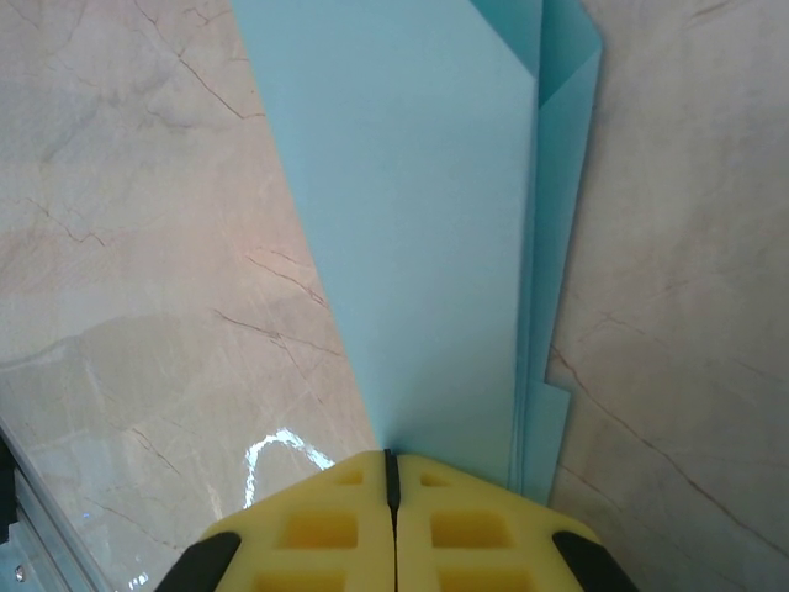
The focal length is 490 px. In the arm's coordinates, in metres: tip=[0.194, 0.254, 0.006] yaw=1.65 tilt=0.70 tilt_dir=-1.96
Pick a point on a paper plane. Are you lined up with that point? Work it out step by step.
Paper plane: at (419, 222)
Where the gripper would land if it went straight down: (404, 475)
Error right in the picture ≈ 0.007 m
Error up in the picture ≈ 0.049 m
Picture right, in the arm's axes = (cos(yaw), sin(yaw)) = (cos(1.65), sin(1.65)) = (-0.079, 0.997)
Picture up, in the arm's axes = (-sin(yaw), cos(yaw)) = (-0.997, -0.079)
Move = error right × picture right + error up × picture up = 0.007 × (-0.079, 0.997) + 0.049 × (-0.997, -0.079) = (-0.049, 0.003) m
Target = tip + move = (0.194, 0.254) + (-0.049, 0.003) = (0.145, 0.257) m
Length of the move = √((-0.049)² + 0.003²) = 0.049 m
Lined up (within 0.02 m)? 0.049 ≥ 0.02, so no
